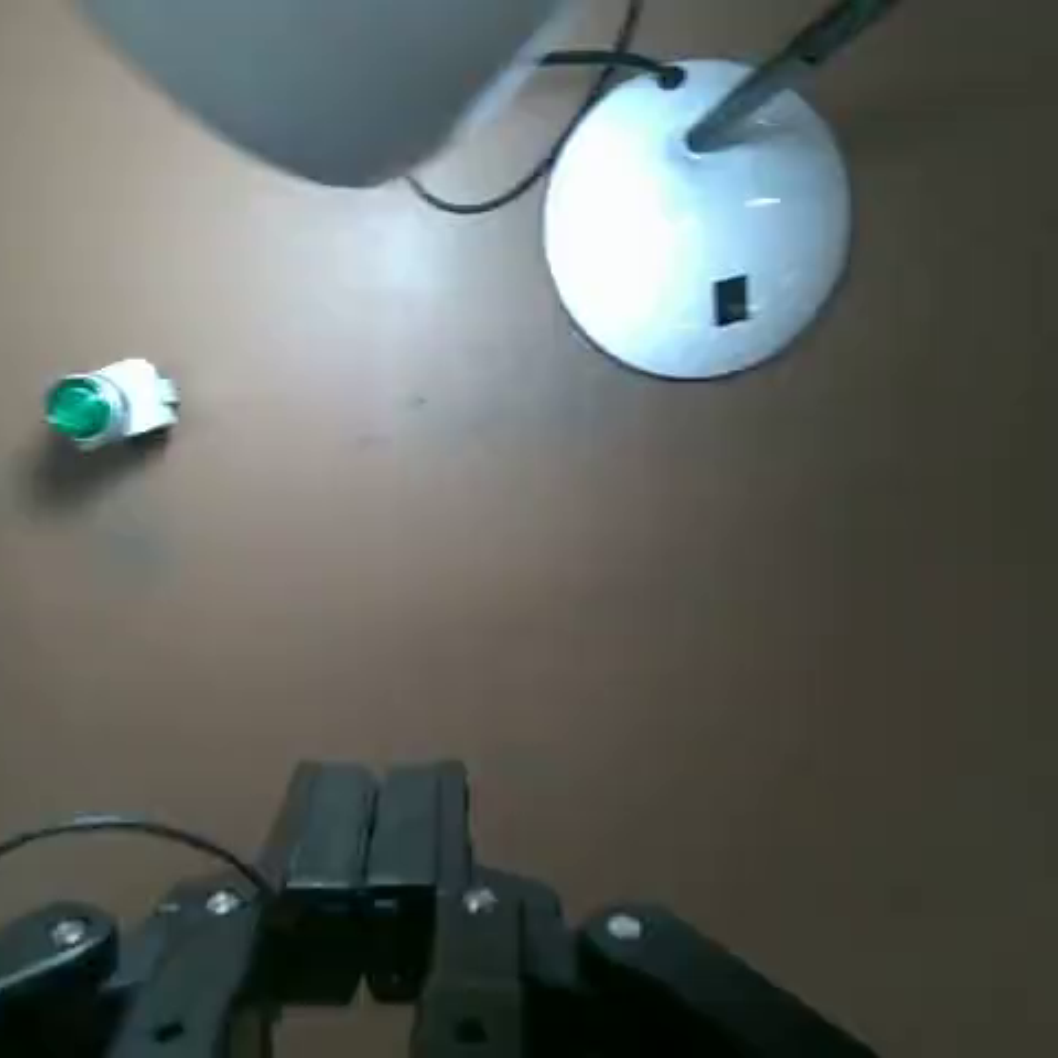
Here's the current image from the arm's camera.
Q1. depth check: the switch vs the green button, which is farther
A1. The switch is farther.

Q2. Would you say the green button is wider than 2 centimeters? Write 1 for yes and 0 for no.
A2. 1

